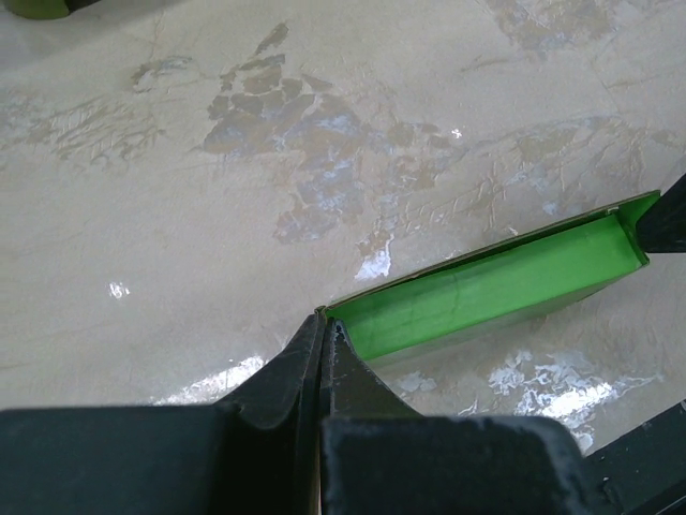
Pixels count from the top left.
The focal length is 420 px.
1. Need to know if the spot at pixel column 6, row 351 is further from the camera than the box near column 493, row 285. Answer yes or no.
yes
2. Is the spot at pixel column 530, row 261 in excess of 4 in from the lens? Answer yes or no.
yes
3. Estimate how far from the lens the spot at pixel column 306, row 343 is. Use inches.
4.6 in from the camera.
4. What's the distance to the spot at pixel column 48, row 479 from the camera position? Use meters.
Somewhere near 0.030 m.
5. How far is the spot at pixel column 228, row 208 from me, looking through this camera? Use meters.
The spot at pixel column 228, row 208 sits about 0.264 m away.
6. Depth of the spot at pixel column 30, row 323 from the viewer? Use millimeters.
It's roughly 248 mm from the lens.
